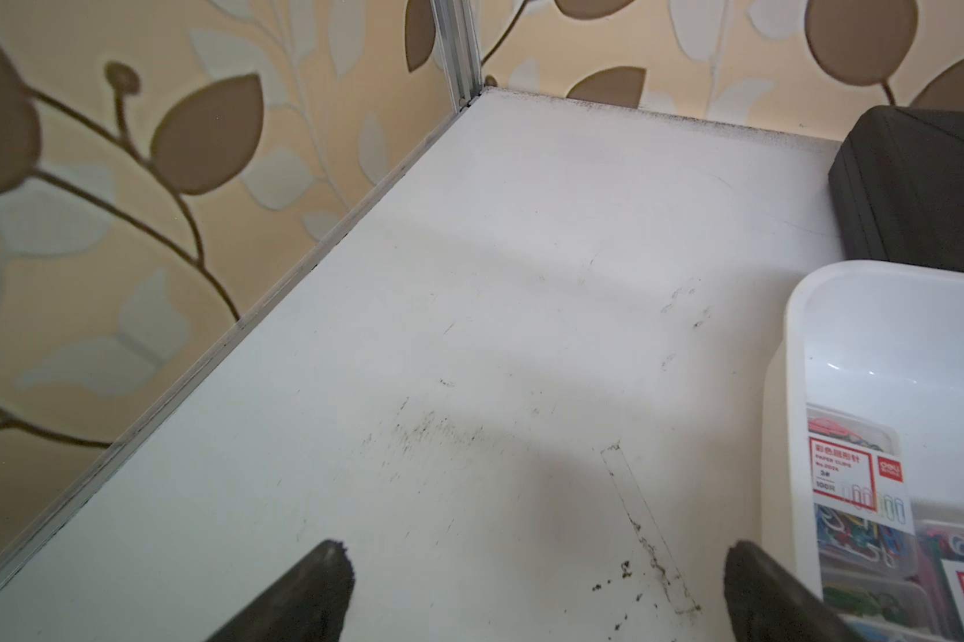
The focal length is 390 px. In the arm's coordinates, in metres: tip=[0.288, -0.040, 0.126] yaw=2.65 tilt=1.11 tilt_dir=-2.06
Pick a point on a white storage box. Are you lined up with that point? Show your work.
White storage box: pixel (782, 418)
Spot straight below the gripper: (540, 607)
Gap right in the image: about 0.107 m
Gap up in the image: about 0.061 m
Image right, in the arm's axes = (cos(yaw), sin(yaw)) = (cos(2.65), sin(2.65)) = (-0.882, 0.472)
Image up, in the arm's axes = (-sin(yaw), cos(yaw)) = (-0.472, -0.882)
Move = gap right * image right + gap up * image up = 0.107 * (-0.882, 0.472) + 0.061 * (-0.472, -0.882) = (-0.123, -0.003) m
Goal = tip + move = (0.288, -0.040) + (-0.123, -0.003) = (0.165, -0.043) m
Length of the move = sqrt((-0.123)^2 + (-0.003)^2) = 0.123 m
Lined up (within 0.02 m)? 0.123 >= 0.02, so no
